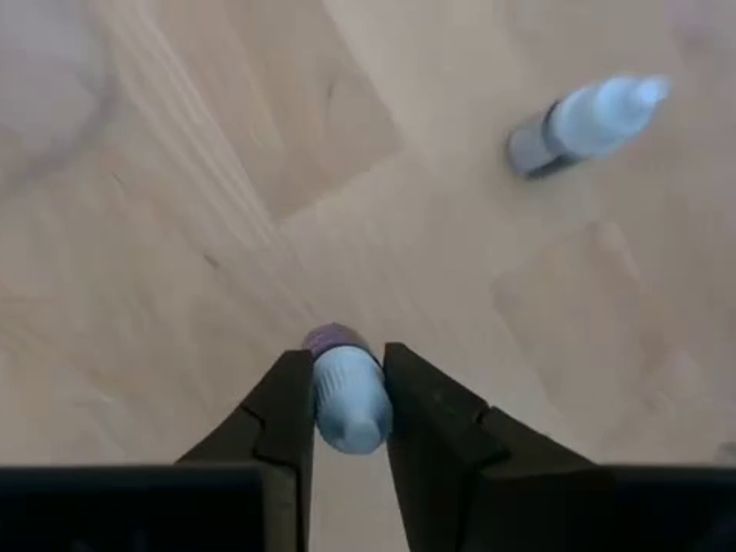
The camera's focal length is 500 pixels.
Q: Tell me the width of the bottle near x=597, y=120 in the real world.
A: ~0.7 in
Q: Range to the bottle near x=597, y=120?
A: ~4.6 in
